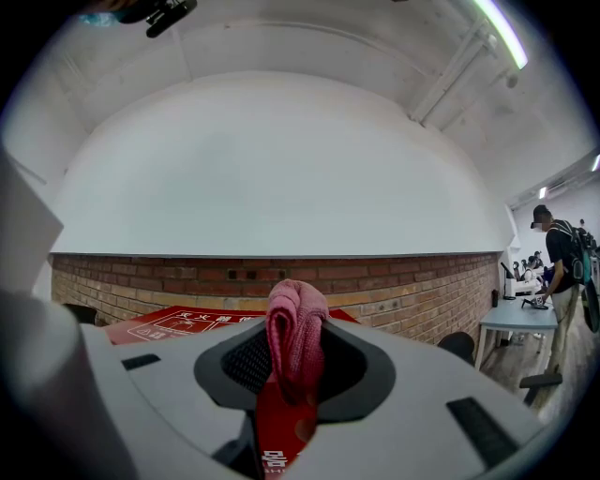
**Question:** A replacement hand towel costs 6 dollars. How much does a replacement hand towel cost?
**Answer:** 6 dollars

**Question:** depth check: point (311, 185) vs point (382, 166), which is farther
**Answer:** point (382, 166)

**Question:** What's the spatial distance between point (428, 276) and point (311, 185)?
**Answer:** 0.858 m

**Question:** What's the distance from my viewpoint to point (389, 127)?
**Answer:** 0.776 m

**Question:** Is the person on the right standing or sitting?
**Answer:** standing

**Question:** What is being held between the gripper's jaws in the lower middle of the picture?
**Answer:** a pink cloth

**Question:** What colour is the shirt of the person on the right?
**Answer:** The shirt is black.

**Question:** Depth estimate for the folded pink cloth near (296, 328), please.
**Answer:** 0.081 m

